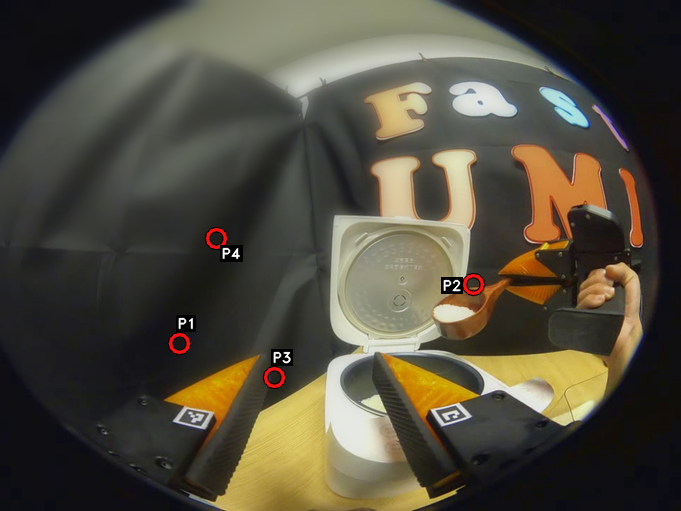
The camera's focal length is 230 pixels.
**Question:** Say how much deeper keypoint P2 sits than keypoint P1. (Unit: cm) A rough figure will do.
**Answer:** It's 11 centimetres farther away.

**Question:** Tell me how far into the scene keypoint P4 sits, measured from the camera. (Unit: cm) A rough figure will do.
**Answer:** Looks like 56 centimetres.

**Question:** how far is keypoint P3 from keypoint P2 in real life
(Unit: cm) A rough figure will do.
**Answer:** Looks like 69 centimetres.

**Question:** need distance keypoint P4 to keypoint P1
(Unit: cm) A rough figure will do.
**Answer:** They're about 35 centimetres apart.

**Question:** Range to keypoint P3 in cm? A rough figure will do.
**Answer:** Looks like 62 centimetres.

